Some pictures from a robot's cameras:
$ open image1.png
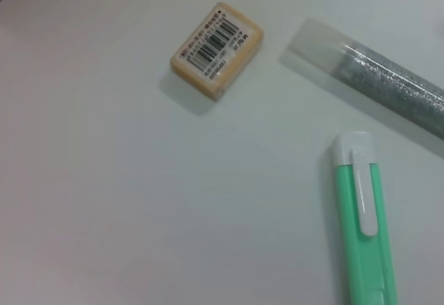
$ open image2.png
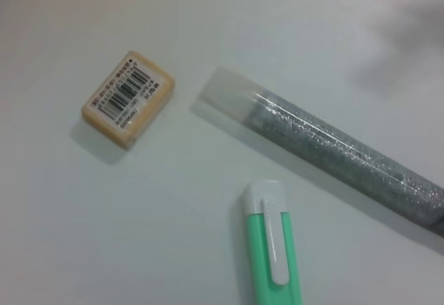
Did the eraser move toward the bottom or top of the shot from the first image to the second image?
bottom
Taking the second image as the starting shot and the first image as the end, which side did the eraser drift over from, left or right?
left
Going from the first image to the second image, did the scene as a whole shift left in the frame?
yes
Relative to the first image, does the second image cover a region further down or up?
up
